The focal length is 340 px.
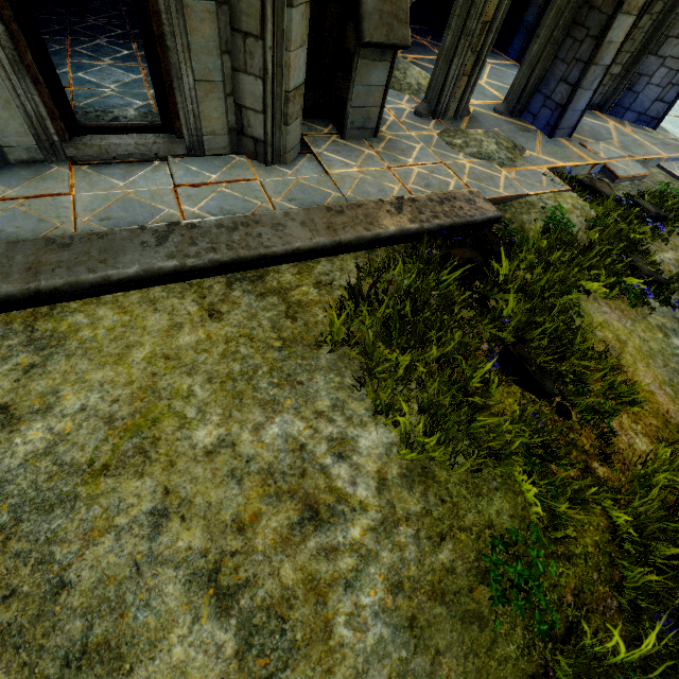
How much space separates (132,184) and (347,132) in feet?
11.3

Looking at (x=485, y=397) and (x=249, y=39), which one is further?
(x=249, y=39)

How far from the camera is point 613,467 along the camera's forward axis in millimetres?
3121

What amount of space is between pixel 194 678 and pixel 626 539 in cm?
307

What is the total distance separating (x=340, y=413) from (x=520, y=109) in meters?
8.56

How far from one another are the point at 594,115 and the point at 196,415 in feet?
38.8

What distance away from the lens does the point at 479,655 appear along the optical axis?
2020mm

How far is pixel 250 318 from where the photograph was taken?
343cm

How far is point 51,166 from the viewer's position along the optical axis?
4.16m

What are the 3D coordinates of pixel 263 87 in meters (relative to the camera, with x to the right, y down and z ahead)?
(-0.95, -3.15, 4.25)

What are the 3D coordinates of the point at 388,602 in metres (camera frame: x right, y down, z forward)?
(0.29, 1.55, 2.00)

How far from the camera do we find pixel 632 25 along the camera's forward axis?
6195mm

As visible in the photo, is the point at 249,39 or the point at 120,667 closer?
the point at 120,667

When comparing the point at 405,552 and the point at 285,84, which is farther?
the point at 285,84

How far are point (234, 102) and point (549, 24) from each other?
644 centimetres

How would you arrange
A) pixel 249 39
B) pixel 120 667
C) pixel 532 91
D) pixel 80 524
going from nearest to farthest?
1. pixel 120 667
2. pixel 80 524
3. pixel 249 39
4. pixel 532 91

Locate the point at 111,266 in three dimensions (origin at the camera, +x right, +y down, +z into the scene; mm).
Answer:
(-2201, -703, 3283)

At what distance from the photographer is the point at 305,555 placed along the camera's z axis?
6.63ft

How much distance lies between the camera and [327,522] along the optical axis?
7.09 ft

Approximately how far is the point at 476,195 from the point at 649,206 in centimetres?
376

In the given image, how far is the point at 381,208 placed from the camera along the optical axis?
462cm

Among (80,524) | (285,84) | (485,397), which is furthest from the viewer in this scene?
(285,84)

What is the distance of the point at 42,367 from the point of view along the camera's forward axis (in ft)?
9.17
